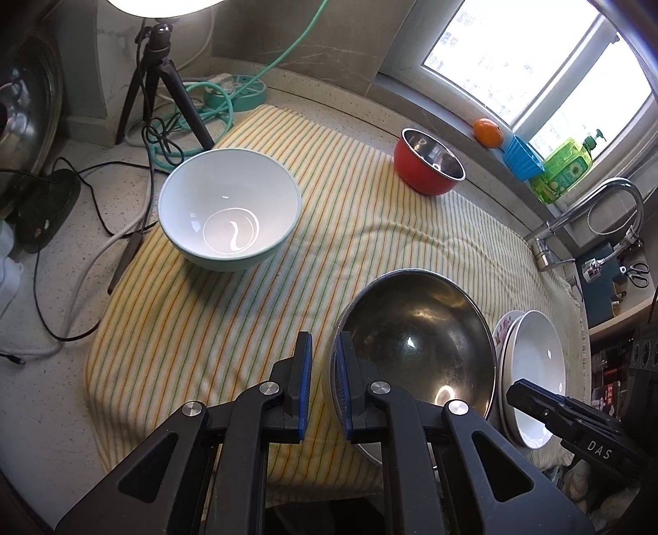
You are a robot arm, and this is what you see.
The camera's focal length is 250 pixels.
Tell me the distance between the camera and point <455, 97>.
a: 72.2 centimeters
b: 15.3 centimeters
c: 25.6 centimeters
d: 43.0 centimeters
d

Tell me the distance between the camera and point <226, 452>.
a: 4.8 centimeters
b: 3.0 centimeters
a

Tell me the distance between the camera and point <328, 169>.
a: 52.5 centimeters
b: 29.4 centimeters
b

